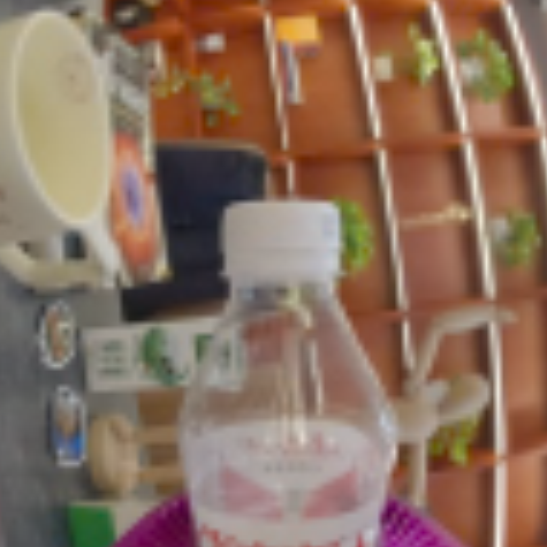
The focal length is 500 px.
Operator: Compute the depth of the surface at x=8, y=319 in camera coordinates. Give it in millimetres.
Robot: 294 millimetres
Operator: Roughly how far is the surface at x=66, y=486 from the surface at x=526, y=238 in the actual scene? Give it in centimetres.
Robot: 230.3 centimetres
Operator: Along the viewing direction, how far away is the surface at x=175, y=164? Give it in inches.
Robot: 38.5 inches
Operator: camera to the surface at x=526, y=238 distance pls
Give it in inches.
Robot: 85.2 inches
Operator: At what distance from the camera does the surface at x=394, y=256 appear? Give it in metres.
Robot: 2.328 metres
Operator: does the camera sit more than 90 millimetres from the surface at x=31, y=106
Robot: yes
